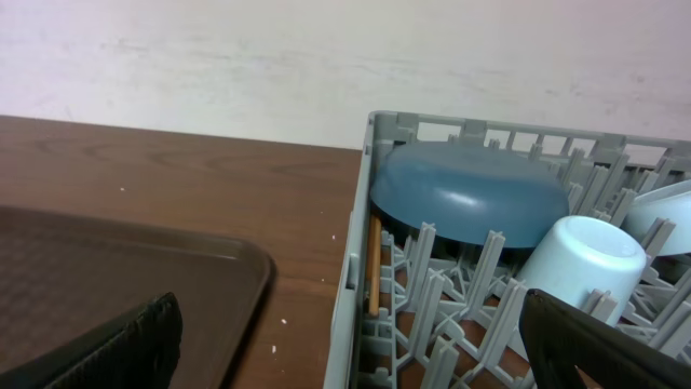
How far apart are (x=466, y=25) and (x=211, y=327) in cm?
51.6

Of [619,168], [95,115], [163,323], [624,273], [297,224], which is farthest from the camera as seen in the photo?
[95,115]

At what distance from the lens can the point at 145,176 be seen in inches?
19.53

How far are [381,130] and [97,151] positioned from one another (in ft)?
1.477

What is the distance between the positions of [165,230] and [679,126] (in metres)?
0.762

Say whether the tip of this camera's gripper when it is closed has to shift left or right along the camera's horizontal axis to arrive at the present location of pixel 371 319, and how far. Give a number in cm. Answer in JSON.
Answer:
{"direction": "right", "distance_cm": 2.4}

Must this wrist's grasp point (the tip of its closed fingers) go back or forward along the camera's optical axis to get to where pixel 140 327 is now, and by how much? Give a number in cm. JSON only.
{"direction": "back", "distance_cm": 1.8}

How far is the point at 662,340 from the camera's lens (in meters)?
0.274

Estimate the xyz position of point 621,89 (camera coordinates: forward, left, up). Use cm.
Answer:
(53.5, -43.1, 16.0)

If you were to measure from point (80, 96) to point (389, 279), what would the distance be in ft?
2.140

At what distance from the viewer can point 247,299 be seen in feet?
1.028

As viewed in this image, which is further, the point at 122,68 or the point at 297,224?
the point at 122,68

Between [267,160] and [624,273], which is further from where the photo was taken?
[267,160]

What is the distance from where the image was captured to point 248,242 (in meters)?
0.368

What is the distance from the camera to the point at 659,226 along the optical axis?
0.308m

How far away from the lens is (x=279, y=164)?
0.555 meters

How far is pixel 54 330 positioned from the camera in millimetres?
273

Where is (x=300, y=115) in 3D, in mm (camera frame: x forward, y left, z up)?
(604, 72, 134)

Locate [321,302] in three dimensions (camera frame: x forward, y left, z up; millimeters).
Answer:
(321, 19, -100)

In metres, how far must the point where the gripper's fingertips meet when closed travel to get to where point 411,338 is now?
0.190

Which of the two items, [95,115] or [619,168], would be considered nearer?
[619,168]

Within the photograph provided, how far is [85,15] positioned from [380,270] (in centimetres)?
61.8

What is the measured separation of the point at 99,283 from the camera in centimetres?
31.8

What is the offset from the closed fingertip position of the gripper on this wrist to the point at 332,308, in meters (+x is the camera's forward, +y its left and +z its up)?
(0.220, 0.009, -0.069)

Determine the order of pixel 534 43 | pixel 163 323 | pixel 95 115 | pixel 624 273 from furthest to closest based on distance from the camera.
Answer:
pixel 95 115 → pixel 534 43 → pixel 624 273 → pixel 163 323

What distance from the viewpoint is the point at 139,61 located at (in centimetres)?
58.5

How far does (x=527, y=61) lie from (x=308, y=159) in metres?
0.371
